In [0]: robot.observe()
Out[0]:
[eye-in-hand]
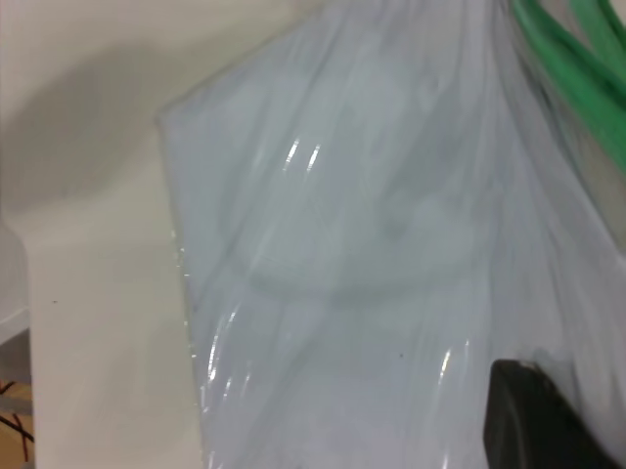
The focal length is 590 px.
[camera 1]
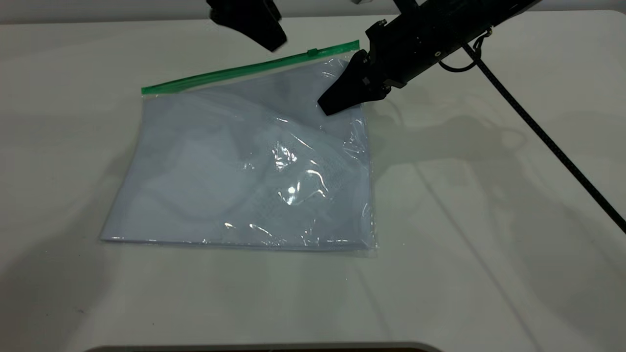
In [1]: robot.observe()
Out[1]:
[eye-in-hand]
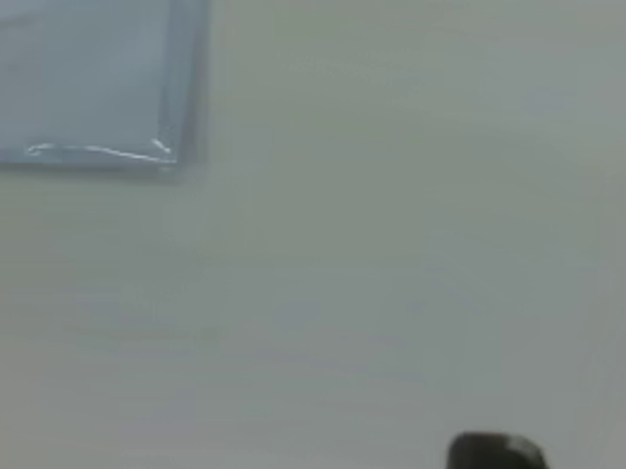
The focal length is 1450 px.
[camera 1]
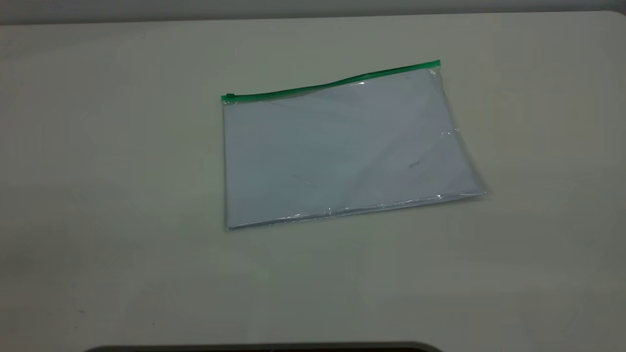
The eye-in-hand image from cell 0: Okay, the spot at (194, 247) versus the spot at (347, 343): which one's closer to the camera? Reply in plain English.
Of the spot at (194, 247) and the spot at (347, 343), the camera is closer to the spot at (347, 343).
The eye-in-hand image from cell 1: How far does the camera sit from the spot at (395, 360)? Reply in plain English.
The spot at (395, 360) has a depth from the camera of 50.0 centimetres.
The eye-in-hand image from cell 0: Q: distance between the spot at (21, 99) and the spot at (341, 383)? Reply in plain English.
The estimated distance from the spot at (341, 383) to the spot at (21, 99) is 35.6 centimetres.
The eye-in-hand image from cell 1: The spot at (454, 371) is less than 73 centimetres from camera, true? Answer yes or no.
yes
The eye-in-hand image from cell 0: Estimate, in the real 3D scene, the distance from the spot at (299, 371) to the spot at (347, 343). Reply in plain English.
The segment joining the spot at (299, 371) and the spot at (347, 343) has a length of 2.4 centimetres.
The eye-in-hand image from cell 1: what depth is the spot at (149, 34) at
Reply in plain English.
The range from the camera to the spot at (149, 34) is 55.4 centimetres.
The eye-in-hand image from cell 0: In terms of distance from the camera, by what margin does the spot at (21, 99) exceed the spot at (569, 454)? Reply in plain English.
Seen from the camera, the spot at (21, 99) lies further off than the spot at (569, 454) by about 35.3 centimetres.
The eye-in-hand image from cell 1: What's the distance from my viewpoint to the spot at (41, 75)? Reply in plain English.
Along the camera's viewing axis, the spot at (41, 75) is 54.1 centimetres out.
